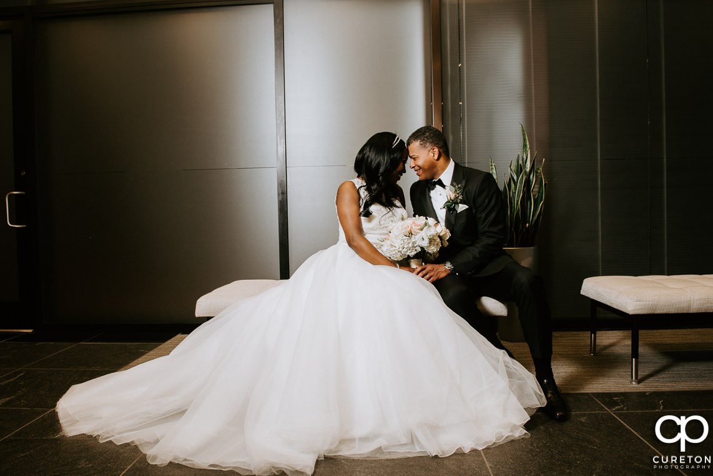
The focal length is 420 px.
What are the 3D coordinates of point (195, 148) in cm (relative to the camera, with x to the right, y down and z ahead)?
(-139, -76, 358)

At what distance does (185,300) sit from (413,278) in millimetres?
2465

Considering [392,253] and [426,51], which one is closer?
[392,253]

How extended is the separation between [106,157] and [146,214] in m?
0.62

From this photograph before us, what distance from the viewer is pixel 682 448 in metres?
1.66

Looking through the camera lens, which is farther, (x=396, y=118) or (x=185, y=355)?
(x=396, y=118)

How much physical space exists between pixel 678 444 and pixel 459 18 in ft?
10.4

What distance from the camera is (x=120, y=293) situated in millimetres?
3687

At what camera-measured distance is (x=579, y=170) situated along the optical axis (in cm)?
346

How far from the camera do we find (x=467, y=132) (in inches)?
135

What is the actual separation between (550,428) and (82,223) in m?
3.87

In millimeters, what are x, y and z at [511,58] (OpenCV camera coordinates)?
(1254, -1458, 3413)

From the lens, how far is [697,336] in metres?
3.22

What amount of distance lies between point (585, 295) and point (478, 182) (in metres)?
1.06

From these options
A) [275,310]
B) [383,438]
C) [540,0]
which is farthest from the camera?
[540,0]

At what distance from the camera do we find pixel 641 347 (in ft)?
9.82

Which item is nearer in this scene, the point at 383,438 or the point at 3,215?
the point at 383,438

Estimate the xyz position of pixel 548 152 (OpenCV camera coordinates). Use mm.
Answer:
(1571, -703, 3455)

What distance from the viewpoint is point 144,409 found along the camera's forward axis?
1.79 metres

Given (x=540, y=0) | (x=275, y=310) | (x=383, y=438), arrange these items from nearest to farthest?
(x=383, y=438)
(x=275, y=310)
(x=540, y=0)

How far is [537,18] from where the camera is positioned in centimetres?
341

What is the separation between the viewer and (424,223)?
2.08 meters

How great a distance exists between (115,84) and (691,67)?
4817 mm
